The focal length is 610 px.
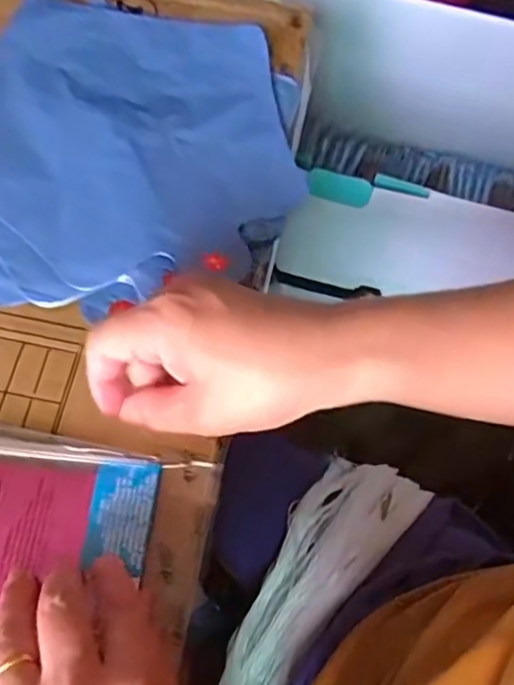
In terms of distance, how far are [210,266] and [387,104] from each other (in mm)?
511

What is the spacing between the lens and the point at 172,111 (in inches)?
17.61

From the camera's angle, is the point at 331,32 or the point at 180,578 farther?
the point at 331,32

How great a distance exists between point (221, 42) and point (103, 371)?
307 millimetres

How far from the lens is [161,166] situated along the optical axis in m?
0.413

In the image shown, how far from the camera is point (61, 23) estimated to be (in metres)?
0.486

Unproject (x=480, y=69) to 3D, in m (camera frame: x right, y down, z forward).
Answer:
(0.239, -0.274, 0.747)

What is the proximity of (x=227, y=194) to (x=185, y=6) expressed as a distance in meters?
0.190

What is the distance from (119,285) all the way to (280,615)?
1.008 feet

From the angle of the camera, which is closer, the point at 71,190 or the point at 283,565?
the point at 71,190

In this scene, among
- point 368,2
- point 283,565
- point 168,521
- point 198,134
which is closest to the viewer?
point 168,521

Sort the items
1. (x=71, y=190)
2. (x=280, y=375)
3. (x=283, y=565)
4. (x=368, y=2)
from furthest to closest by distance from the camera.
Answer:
(x=368, y=2)
(x=283, y=565)
(x=71, y=190)
(x=280, y=375)

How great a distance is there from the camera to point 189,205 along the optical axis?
1.304 feet

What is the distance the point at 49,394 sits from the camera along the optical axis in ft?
1.078

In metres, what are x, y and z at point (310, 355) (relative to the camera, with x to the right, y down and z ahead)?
(0.022, 0.009, 0.270)

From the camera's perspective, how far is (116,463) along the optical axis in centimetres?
30.1

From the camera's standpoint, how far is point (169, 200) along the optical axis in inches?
15.59

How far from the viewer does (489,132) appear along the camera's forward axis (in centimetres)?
80.3

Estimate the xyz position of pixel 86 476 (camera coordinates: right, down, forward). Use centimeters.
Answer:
(-8.6, 6.9, 29.5)

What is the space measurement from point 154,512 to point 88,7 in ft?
1.260

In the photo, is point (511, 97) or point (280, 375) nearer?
point (280, 375)

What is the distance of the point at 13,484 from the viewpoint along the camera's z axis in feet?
0.947

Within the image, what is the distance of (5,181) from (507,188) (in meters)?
0.572
